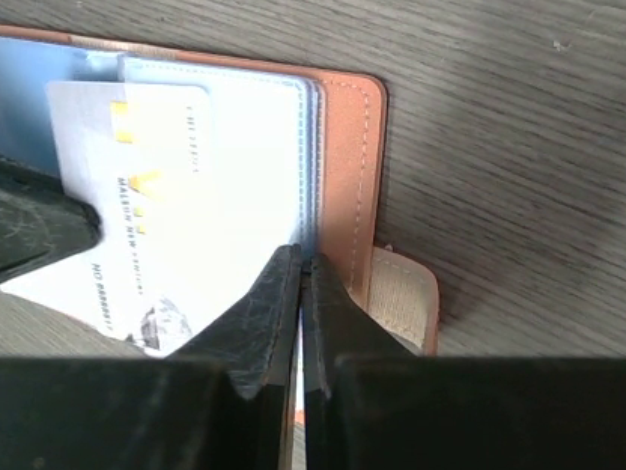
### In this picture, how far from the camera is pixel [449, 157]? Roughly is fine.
0.13 meters

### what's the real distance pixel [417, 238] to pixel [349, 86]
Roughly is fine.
0.04 meters

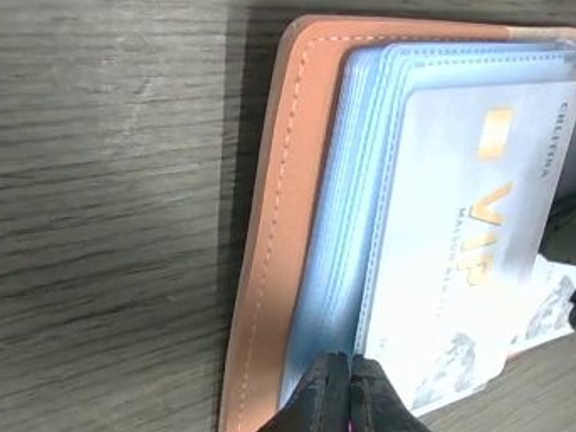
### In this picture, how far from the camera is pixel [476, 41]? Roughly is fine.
0.13 meters

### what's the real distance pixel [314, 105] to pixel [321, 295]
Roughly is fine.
0.04 meters

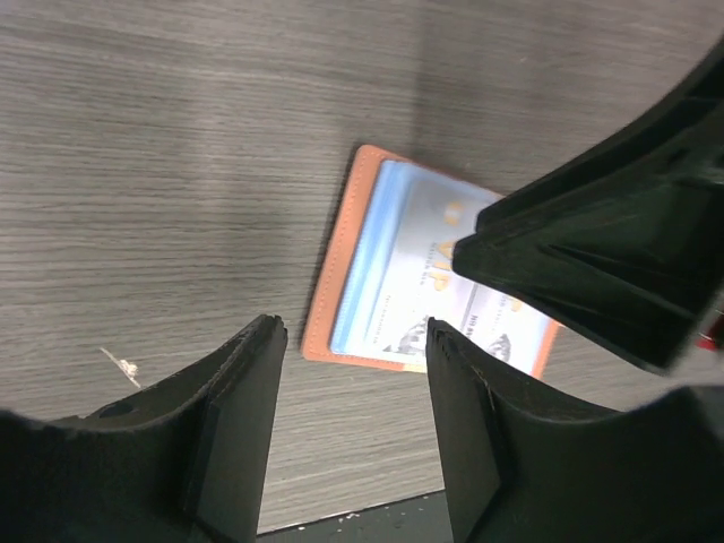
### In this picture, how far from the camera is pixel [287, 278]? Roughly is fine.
0.20 meters

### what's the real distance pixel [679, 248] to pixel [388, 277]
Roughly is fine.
0.12 meters

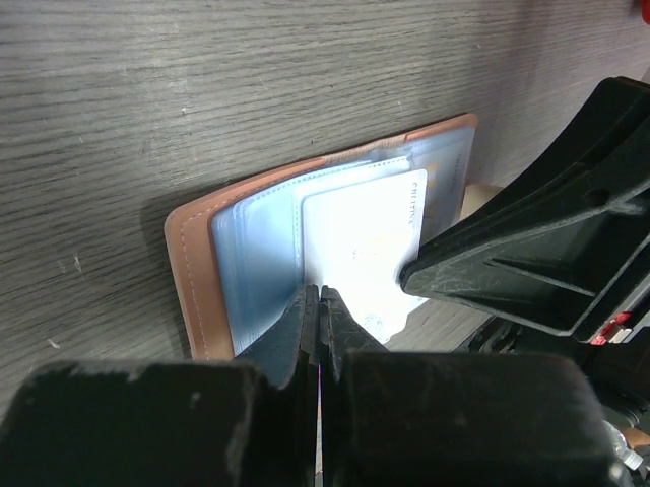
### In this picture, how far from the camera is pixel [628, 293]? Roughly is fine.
0.16 meters

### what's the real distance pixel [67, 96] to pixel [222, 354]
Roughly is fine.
0.09 meters

